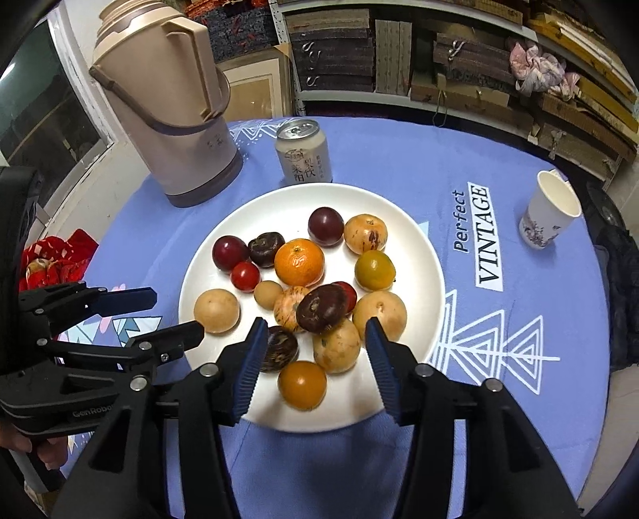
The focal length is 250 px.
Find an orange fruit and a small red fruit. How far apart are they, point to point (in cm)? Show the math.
Orange fruit: pixel (298, 258), depth ≈ 21.8 cm
Small red fruit: pixel (245, 274), depth ≈ 23.3 cm
Gap across the image ≈ 5.6 cm
Depth gap = 23.3 - 21.8 = 1.5 cm
Straight-line distance = sqrt(gap across the image^2 + depth gap^2) = sqrt(5.6^2 + 1.5^2) = 5.8 cm
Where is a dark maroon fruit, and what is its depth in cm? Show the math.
Location: (324, 222)
Opposite edges: (308, 224), (343, 228)
Size in pixels = sqrt((343 - 308)^2 + (228 - 224)^2) = 35 px
Physical size ≈ 3.6 cm
Depth = focal length * physical size / size in pixels = 250 * 3.6 / 35 = 25.7 cm
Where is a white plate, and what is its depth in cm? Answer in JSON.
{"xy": [351, 401], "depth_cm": 17.1}
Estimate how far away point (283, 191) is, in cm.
28.4
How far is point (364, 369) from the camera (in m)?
0.19
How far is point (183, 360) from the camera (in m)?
0.22
